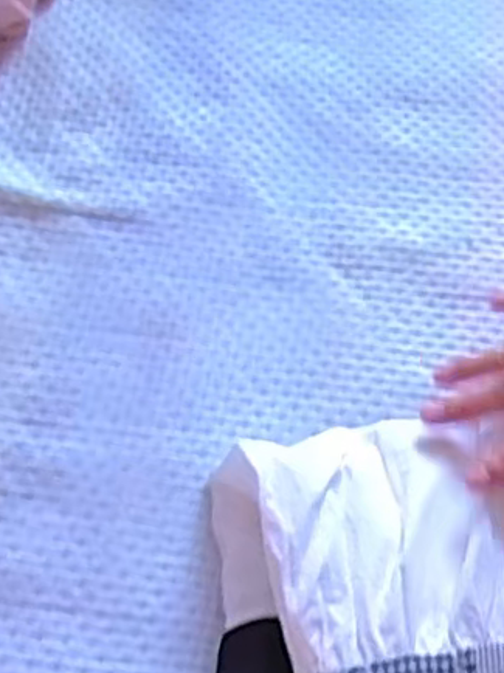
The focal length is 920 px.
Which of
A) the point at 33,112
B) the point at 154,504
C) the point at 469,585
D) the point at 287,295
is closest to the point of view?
the point at 469,585

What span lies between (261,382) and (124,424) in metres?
0.088

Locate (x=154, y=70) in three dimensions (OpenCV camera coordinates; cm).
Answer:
(-7.4, -20.2, 68.5)

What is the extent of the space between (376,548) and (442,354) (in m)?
0.147

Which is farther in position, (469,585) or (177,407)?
(177,407)

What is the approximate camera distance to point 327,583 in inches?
18.70

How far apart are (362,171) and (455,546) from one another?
27.9cm

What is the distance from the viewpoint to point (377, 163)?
65.0 centimetres

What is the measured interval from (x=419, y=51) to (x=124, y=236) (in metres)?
0.274

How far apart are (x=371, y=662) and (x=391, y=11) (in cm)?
49.1

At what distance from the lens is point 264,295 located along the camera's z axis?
1.988 feet

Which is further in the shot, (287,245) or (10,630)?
(287,245)

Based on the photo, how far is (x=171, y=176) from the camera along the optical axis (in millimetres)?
642

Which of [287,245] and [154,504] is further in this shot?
[287,245]

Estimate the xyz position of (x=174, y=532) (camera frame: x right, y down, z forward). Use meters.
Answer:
(-0.044, 0.111, 0.539)

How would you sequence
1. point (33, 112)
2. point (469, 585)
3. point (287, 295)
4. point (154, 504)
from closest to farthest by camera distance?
point (469, 585), point (154, 504), point (287, 295), point (33, 112)

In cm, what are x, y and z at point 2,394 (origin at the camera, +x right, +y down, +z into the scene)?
(-15.3, 3.4, 57.2)

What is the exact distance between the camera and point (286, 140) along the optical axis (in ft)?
2.166

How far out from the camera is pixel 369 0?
0.720 metres

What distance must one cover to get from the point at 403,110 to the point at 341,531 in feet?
1.078

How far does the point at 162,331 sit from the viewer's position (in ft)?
1.946

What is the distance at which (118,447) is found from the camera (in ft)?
1.845

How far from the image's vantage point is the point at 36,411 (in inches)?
22.37
